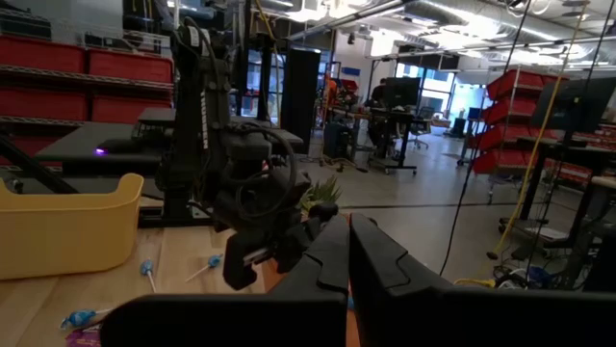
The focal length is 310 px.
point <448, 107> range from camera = 217.6 in
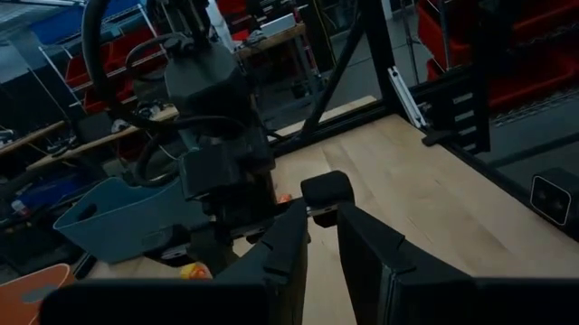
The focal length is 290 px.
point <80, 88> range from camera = 118.5 in
